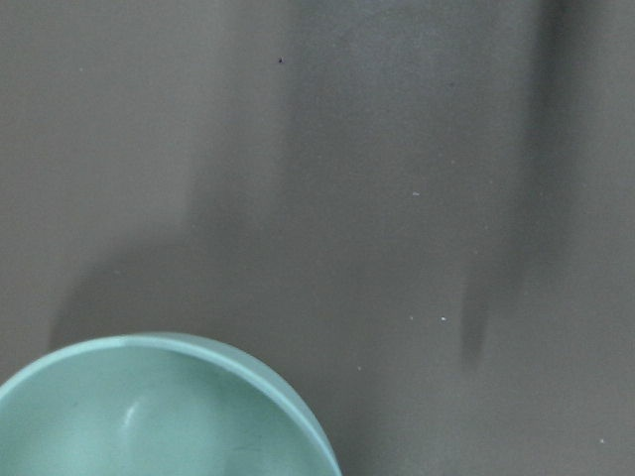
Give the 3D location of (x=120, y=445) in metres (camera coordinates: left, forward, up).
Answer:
(0.085, 0.197, -0.090)

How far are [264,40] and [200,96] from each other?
0.035m

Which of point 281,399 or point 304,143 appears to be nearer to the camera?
point 281,399

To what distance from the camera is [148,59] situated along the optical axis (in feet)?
0.632

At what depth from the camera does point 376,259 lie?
0.191 meters

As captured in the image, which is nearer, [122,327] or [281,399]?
[281,399]

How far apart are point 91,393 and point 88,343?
5.0 centimetres

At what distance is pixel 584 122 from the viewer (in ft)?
0.597

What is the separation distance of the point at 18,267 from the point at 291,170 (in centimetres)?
12.9

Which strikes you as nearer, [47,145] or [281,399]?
[281,399]

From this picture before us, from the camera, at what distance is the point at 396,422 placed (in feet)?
0.639

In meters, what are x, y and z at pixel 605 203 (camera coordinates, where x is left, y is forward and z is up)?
(-0.115, 0.183, 0.013)

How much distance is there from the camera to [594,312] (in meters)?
0.186

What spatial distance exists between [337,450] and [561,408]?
9.5 cm

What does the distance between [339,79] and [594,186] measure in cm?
11.1

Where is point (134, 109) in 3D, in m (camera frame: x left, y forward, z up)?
(0.078, 0.194, 0.054)

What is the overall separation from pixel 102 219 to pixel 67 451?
0.096m

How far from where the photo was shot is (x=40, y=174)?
0.199 metres

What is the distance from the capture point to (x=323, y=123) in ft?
0.620

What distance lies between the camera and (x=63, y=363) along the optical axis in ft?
0.546

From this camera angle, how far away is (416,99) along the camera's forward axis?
0.610ft
